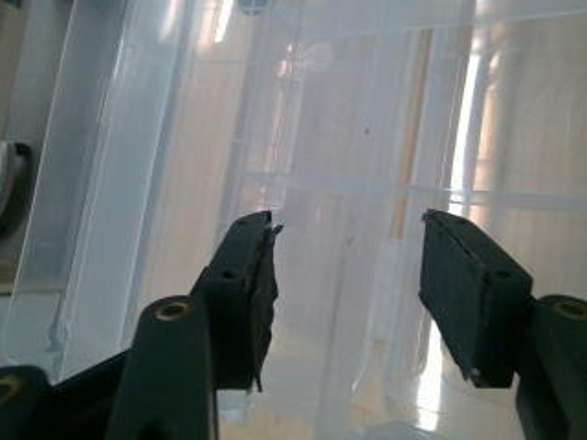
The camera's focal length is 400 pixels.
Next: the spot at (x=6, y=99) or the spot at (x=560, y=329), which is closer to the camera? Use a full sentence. In the depth comparison of the spot at (x=6, y=99) and the spot at (x=560, y=329), the closer one is the spot at (x=560, y=329).
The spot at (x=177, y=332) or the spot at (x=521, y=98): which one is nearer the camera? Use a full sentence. Measured from the camera, the closer of the spot at (x=177, y=332) and the spot at (x=521, y=98) is the spot at (x=177, y=332).
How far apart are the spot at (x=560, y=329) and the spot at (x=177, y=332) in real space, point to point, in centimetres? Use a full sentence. Measured in 3D, the distance from the spot at (x=560, y=329) to the spot at (x=177, y=332) is 6.2 cm.
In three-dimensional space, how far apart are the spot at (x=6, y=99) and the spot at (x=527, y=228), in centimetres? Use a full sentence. From the spot at (x=6, y=99) to the spot at (x=527, y=228) it is 133.1 cm.
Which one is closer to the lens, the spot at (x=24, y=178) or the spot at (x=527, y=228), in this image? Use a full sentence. Depth-wise, of the spot at (x=24, y=178) and the spot at (x=527, y=228), the nearer is the spot at (x=527, y=228).
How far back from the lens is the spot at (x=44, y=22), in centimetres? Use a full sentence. The spot at (x=44, y=22) sits 163.7 cm from the camera.
